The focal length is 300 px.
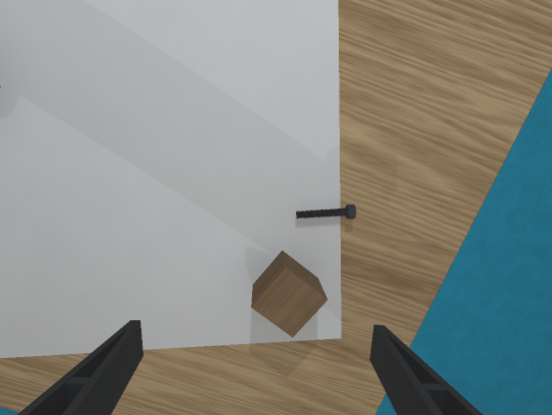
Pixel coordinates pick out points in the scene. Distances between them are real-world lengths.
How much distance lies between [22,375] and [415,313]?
337 millimetres

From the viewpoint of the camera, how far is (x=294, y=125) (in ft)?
0.714

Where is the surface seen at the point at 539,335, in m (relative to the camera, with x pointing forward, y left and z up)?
(1.208, -1.017, -0.498)

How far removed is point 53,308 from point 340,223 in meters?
0.239

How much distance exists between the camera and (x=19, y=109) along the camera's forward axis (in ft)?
0.678

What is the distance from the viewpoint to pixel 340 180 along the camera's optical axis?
22.7cm

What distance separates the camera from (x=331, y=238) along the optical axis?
0.766 ft

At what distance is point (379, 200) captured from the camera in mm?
230

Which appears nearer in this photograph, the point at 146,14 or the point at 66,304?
the point at 146,14

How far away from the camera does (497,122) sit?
22.5cm

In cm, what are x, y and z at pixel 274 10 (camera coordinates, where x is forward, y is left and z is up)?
(20.5, 0.1, 12.6)

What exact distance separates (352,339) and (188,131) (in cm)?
20.8

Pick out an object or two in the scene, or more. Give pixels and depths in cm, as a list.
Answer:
- bolt (346, 211): 22.3 cm
- cube (287, 294): 20.1 cm

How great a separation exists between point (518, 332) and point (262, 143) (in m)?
1.463

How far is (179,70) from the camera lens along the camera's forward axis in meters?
0.208

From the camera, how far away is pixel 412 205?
232 millimetres
